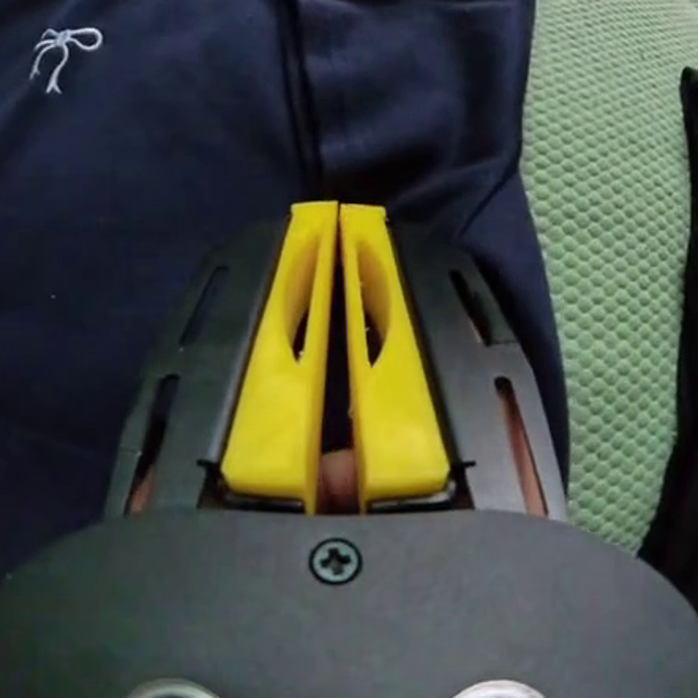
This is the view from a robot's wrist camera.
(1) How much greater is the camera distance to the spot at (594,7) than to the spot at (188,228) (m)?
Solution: 0.036 m
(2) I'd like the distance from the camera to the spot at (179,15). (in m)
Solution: 0.149 m
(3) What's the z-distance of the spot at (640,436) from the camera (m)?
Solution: 0.158 m
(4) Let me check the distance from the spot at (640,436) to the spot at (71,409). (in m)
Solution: 0.210 m
